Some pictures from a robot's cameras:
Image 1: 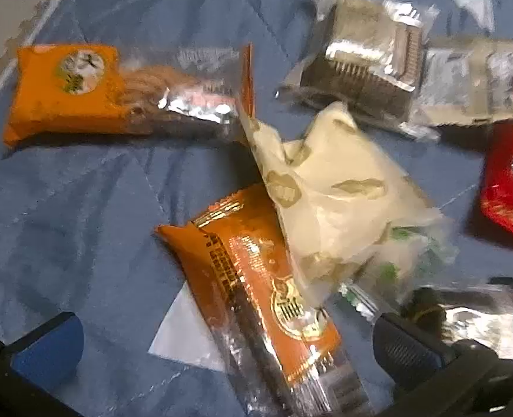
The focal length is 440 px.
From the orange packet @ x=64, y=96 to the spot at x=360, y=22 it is 0.159 metres.
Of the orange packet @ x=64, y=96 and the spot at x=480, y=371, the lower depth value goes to the spot at x=480, y=371.
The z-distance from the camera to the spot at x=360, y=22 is 0.219 metres.
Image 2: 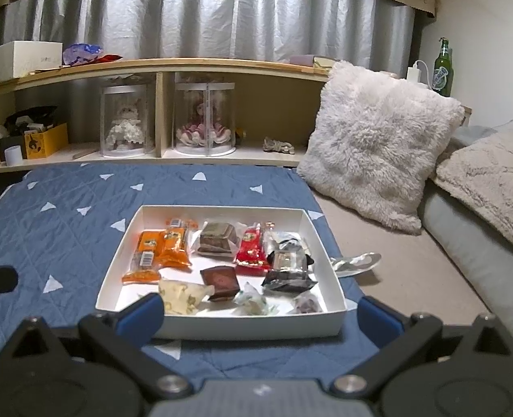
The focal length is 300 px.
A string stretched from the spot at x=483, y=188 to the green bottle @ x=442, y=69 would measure 0.727 metres.
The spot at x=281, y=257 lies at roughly 0.475 metres from the camera.
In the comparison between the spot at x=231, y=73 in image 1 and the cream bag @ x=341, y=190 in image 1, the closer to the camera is the cream bag @ x=341, y=190 in image 1.
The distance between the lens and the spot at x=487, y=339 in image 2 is 0.066 metres.
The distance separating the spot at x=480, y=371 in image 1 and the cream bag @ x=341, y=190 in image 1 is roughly 0.108 metres.
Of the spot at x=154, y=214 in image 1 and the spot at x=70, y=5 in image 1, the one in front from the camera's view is the spot at x=154, y=214 in image 1.
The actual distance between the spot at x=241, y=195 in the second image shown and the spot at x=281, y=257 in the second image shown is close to 0.279 metres.
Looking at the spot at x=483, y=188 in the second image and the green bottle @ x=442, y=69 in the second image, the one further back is the green bottle @ x=442, y=69 in the second image.
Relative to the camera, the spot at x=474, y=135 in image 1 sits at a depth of 0.234 metres.
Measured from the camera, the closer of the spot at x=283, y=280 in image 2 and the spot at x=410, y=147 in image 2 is the spot at x=283, y=280 in image 2.
